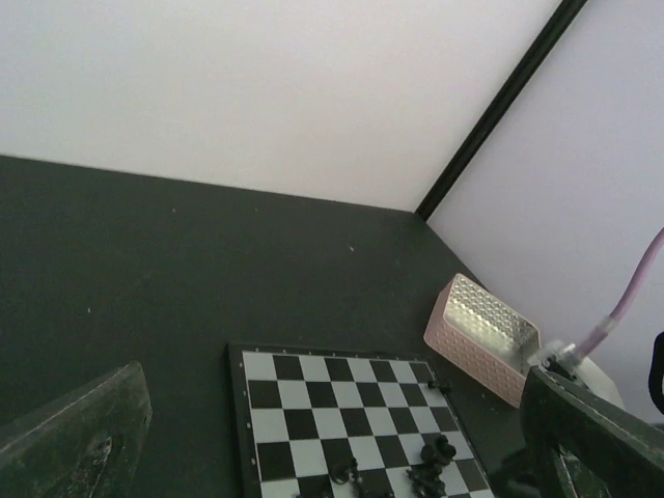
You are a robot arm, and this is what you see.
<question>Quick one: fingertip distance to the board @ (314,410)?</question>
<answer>That's about 33.2 cm.</answer>
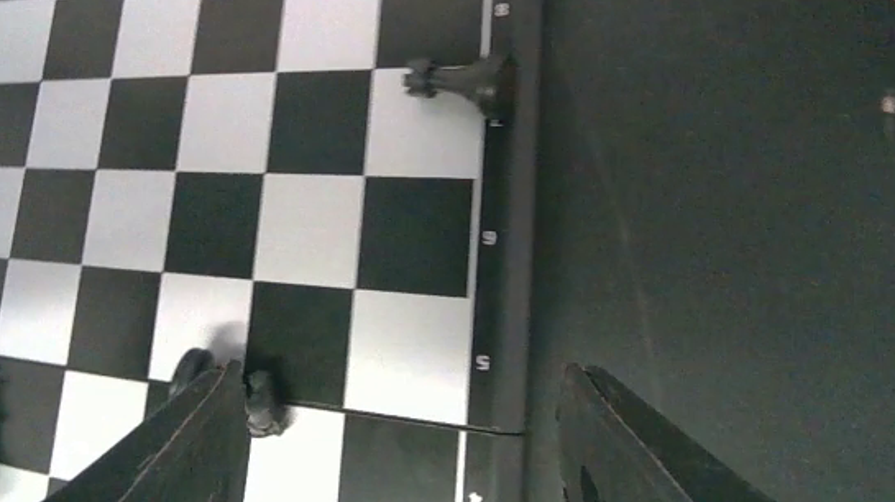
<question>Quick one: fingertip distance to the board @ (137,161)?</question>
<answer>That's about 14.4 cm.</answer>
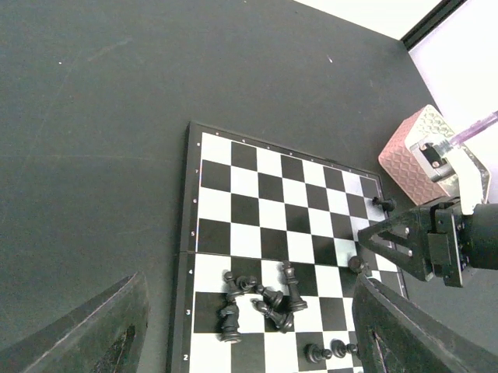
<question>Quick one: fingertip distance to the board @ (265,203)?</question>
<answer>That's about 22.4 cm.</answer>
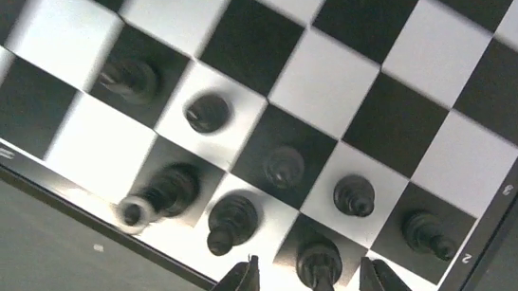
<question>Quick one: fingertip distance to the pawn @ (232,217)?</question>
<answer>That's about 4.7 cm.</answer>
